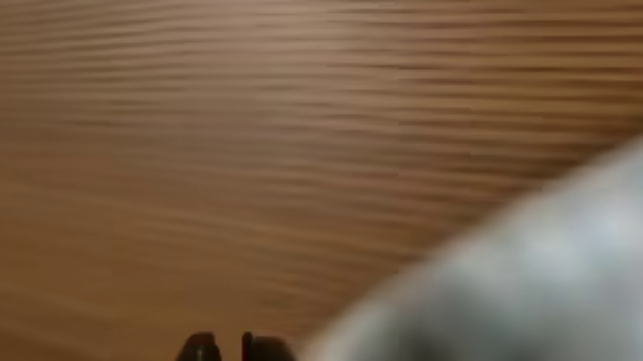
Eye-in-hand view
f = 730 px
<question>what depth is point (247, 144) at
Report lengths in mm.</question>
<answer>About 137 millimeters.</answer>
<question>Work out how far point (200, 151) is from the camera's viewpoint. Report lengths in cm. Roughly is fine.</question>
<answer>About 14 centimeters.</answer>
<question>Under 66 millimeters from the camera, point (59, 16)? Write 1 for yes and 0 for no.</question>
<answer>0</answer>
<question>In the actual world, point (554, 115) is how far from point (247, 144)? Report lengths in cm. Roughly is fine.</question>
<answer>Close to 6 centimeters.</answer>
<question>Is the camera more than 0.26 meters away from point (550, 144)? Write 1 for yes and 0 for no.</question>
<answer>0</answer>
